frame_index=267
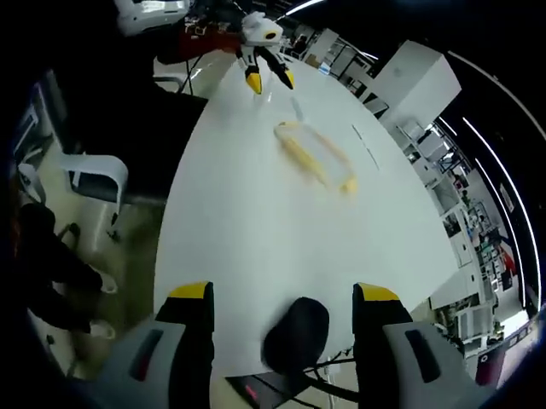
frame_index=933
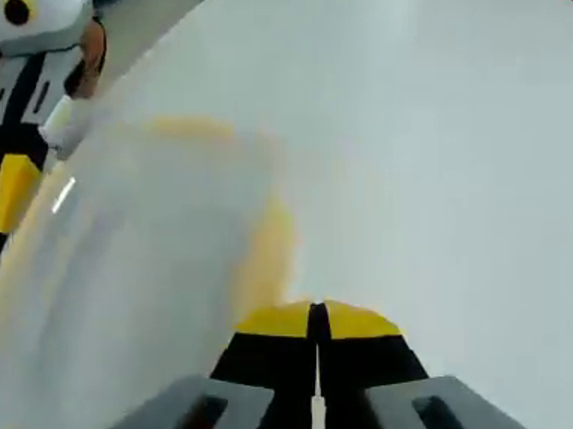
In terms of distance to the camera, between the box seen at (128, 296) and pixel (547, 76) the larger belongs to pixel (547, 76).
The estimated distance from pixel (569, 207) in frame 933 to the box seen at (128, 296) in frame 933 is 362 mm.
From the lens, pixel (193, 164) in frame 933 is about 259 mm away.
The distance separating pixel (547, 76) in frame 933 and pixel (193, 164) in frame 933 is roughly 487 mm.
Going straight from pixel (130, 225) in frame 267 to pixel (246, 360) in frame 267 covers 969 mm.
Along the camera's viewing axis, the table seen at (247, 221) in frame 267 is 237 mm out.
